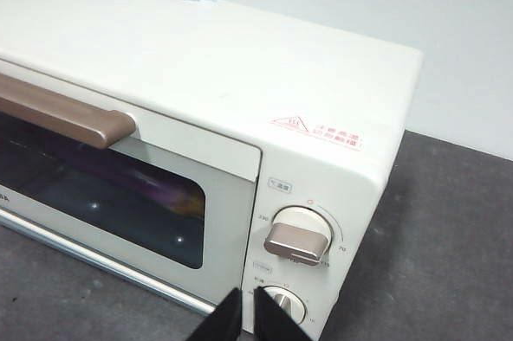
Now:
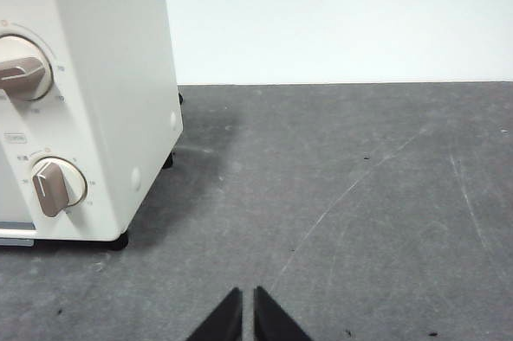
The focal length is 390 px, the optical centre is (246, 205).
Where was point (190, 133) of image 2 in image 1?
hidden
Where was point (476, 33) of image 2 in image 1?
out of view
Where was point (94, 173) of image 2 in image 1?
[319, 316]
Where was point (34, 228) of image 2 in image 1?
hidden
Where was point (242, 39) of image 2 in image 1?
[436, 90]
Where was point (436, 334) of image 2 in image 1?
out of view
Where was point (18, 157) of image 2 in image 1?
[255, 278]
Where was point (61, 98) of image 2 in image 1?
[327, 264]
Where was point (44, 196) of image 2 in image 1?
hidden
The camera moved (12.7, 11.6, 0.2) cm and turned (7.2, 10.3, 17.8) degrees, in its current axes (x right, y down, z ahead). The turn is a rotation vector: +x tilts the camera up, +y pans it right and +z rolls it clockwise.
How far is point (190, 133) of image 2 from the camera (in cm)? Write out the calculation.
Match in image 1: hidden, so can't triangulate
Depth ≈ 51.7 cm
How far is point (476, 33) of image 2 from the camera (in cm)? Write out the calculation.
Match in image 1: out of view, so can't triangulate
Depth ≈ 61.5 cm
